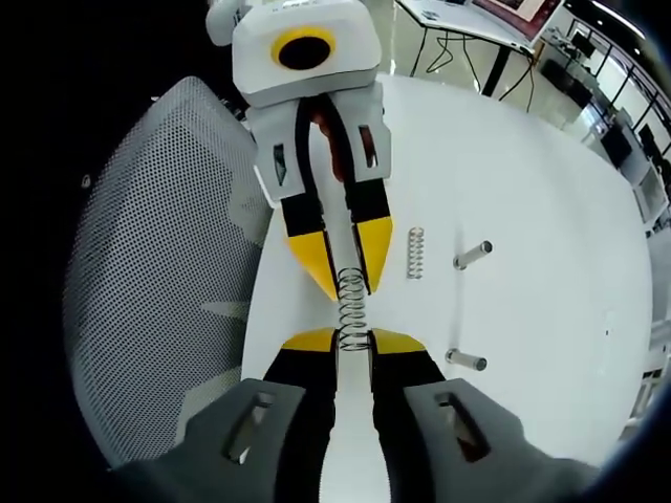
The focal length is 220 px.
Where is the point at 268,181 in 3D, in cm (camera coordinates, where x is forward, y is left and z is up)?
(11.6, 4.2, 3.4)

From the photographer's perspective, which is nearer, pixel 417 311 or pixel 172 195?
pixel 172 195

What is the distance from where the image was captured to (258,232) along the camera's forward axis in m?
0.263

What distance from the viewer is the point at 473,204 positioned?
0.252 meters

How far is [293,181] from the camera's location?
11.8 cm

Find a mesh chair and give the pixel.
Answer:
(157, 263)

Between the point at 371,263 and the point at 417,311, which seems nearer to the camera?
the point at 371,263

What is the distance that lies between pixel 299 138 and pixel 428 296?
185mm

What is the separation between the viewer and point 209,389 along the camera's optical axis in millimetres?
174

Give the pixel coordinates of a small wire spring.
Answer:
(352, 304)

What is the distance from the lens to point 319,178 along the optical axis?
0.877 ft

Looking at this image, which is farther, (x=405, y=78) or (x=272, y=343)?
(x=405, y=78)

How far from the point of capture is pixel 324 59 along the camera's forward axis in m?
0.073

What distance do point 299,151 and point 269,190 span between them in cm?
2.8

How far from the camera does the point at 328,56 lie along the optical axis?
0.072m

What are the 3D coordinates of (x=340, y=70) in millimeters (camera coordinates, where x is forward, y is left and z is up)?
(84, 2, 83)

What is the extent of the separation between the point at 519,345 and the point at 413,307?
5.98 inches

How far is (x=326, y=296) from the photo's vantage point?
8.42 inches

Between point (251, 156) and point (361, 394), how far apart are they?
282 mm
